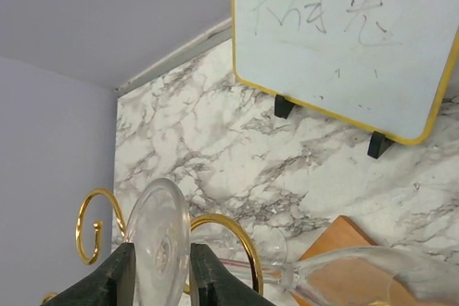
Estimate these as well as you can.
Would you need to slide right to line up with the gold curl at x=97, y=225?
No

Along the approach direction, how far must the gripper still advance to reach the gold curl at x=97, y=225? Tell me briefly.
Estimated 5.4 centimetres.

